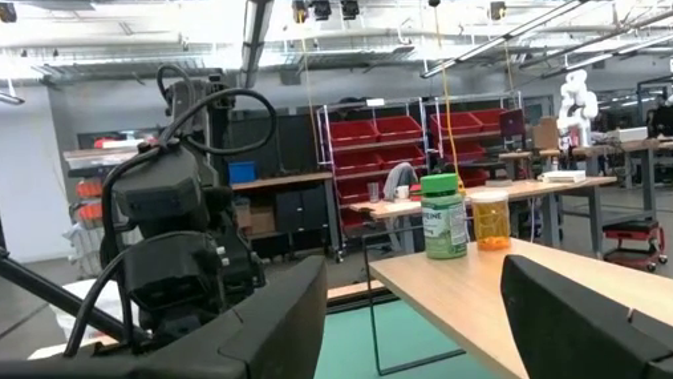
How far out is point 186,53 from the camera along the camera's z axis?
4982mm

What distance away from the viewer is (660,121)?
4.825 meters

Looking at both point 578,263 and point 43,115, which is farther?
point 43,115

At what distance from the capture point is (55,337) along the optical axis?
3.131 metres

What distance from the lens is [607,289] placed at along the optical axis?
1.062 feet

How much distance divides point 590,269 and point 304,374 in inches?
14.92

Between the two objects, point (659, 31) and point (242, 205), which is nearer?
point (242, 205)

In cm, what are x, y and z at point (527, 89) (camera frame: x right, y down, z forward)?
(238.5, -124.1, 516.6)

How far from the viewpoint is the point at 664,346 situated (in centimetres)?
5.6

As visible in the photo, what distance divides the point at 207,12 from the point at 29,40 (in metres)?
1.761

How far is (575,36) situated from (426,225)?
5.747 m

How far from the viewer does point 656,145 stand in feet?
10.191

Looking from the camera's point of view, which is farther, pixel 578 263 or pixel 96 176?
pixel 96 176

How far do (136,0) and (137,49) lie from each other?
3.916 feet

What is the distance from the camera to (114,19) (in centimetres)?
443.5

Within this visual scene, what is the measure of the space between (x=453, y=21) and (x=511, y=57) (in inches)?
34.05

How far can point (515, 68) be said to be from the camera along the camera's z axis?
203.90 inches

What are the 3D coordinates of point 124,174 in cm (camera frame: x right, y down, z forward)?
(-16.9, -1.2, 35.8)

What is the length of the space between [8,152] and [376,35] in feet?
14.442

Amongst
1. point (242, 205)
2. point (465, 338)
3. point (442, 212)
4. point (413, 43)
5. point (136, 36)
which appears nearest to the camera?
point (465, 338)

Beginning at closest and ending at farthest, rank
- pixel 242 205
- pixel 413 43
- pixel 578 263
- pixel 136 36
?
pixel 578 263
pixel 242 205
pixel 136 36
pixel 413 43

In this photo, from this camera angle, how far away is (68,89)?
5.284 metres

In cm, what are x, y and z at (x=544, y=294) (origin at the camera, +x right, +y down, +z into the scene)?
(4.1, 2.1, 8.0)
